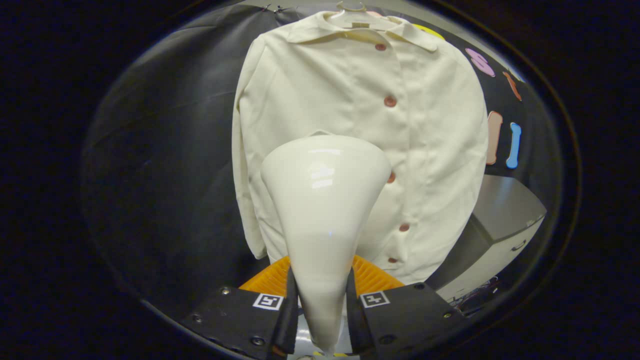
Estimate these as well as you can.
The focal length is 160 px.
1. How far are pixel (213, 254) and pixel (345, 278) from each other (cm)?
I get 36.1 cm.
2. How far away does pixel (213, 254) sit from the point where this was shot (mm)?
It's roughly 281 mm from the lens.
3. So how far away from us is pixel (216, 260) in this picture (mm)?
Its depth is about 283 mm.
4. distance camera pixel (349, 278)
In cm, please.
I'd estimate 9.0 cm.
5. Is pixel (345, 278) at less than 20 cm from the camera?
Yes
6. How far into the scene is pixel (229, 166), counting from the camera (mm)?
291 mm from the camera.
